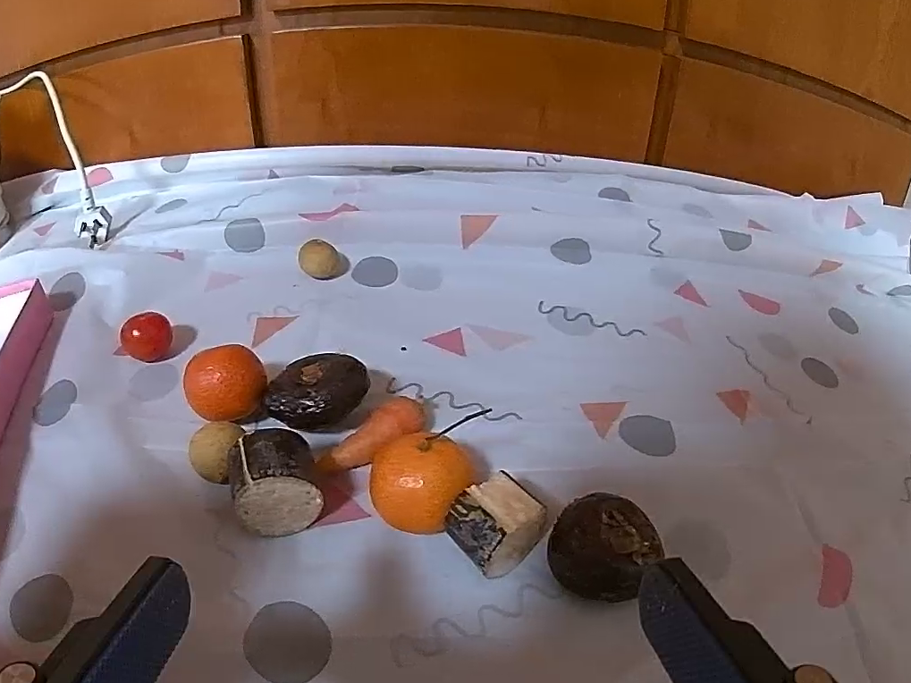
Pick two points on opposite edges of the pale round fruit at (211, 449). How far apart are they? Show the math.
Physical size ≈ 2.5 cm
Edges: (202, 478), (222, 421)
Size in the image = sqrt((222 - 202)^2 + (478 - 421)^2) = 60 px
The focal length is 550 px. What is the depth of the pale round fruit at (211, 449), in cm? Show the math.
Distance = focal length * physical size / size in the image = 550 * 2.5 / 60 = 22.9 cm
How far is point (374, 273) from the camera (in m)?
0.350
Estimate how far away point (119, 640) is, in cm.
7.5
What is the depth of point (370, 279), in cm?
34.5
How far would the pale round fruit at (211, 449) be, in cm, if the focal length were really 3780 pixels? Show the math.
Distance = focal length * physical size / size in the image = 3780 * 2.5 / 60 = 157.5 cm
